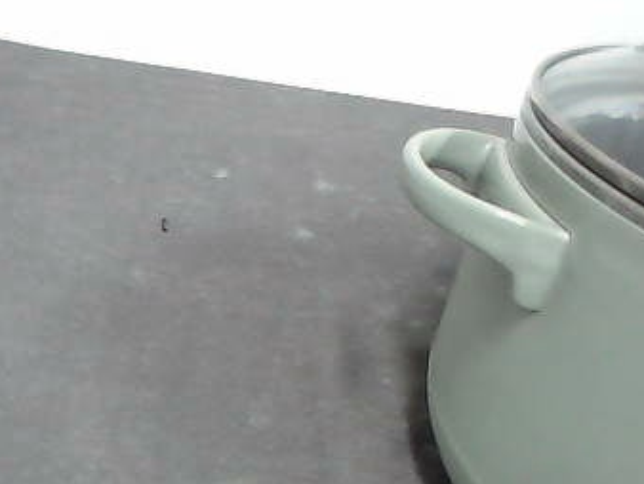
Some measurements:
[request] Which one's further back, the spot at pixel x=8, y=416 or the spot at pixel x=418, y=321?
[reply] the spot at pixel x=418, y=321
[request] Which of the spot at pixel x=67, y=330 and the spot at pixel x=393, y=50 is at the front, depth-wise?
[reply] the spot at pixel x=67, y=330
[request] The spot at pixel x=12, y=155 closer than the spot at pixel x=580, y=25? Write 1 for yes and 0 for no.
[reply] 1
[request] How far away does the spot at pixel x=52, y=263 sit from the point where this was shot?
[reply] about 41.6 centimetres
